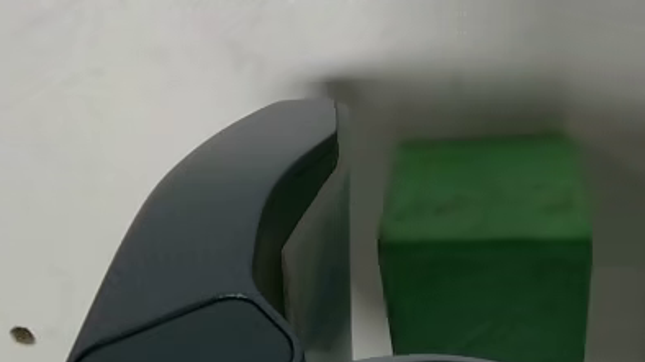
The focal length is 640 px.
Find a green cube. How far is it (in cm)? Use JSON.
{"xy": [485, 244], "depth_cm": 11.4}
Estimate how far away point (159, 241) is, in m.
0.08
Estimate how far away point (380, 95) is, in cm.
14.4
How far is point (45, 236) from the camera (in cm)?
18.9
